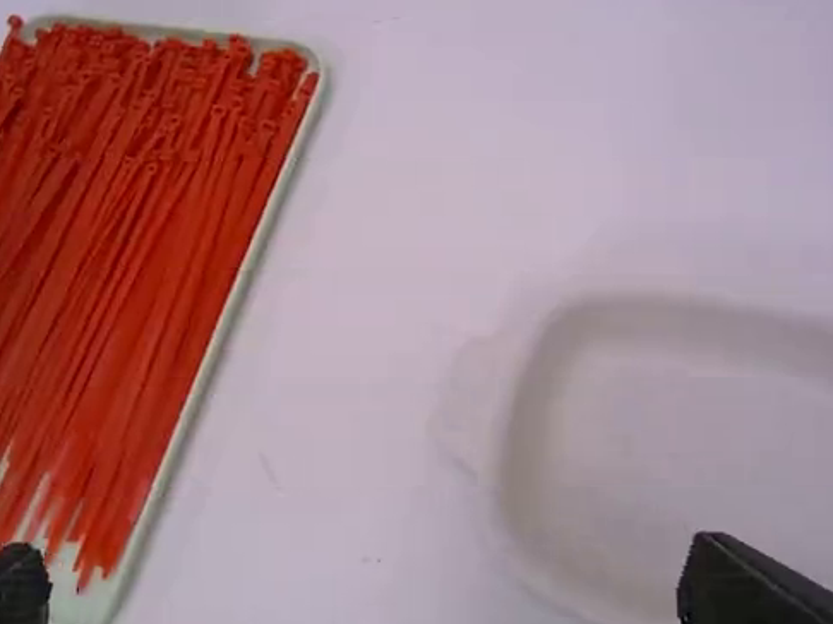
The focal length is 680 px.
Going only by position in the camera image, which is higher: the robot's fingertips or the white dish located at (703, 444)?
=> The white dish located at (703, 444).
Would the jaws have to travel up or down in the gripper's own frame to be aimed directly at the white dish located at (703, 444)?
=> Down.
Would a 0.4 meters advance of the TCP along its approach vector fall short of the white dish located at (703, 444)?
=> No.
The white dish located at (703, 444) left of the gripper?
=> No.
